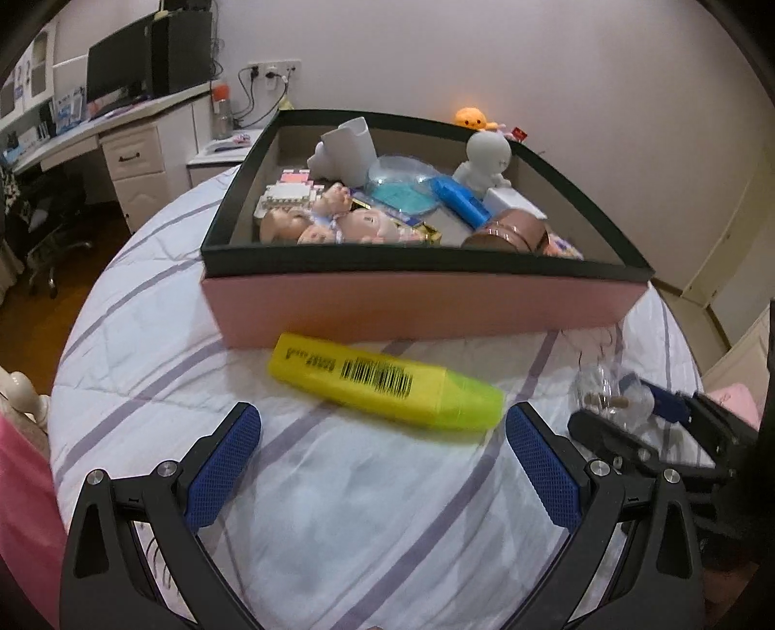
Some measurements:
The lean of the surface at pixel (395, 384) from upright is 79°.
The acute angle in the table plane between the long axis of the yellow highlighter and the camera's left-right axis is 12°.
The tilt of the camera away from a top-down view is 41°.
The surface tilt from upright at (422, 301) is 0°.
